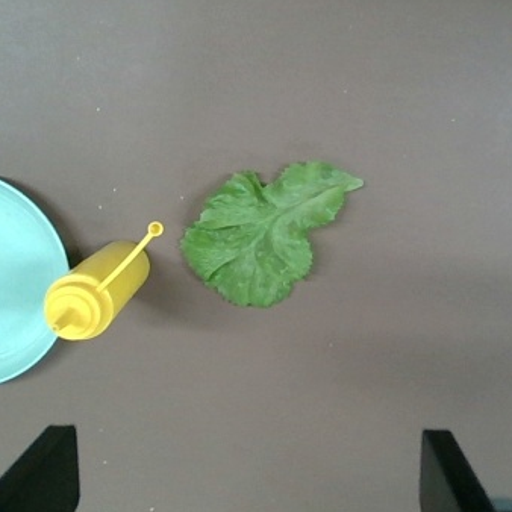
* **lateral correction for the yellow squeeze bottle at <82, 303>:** left 0.13 m
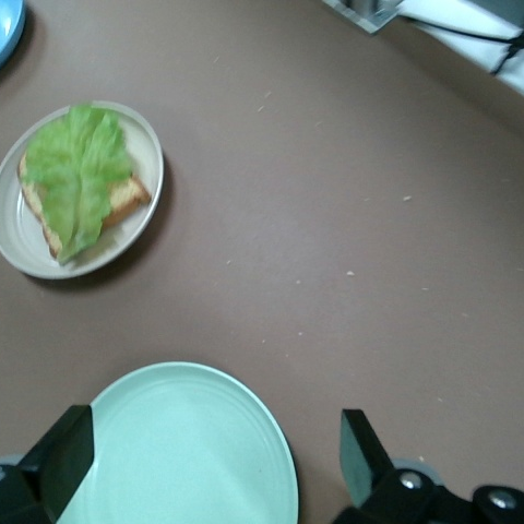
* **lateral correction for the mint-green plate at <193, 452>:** left 0.03 m
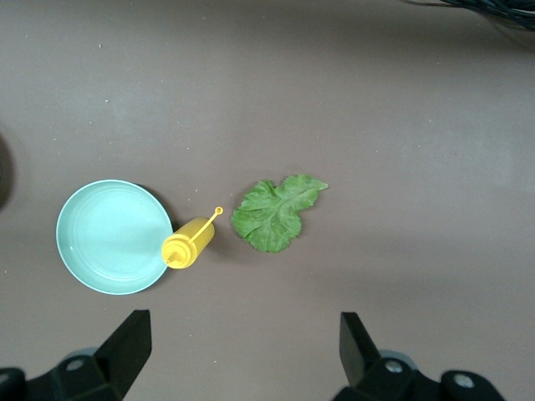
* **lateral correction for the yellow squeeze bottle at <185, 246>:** left 0.09 m
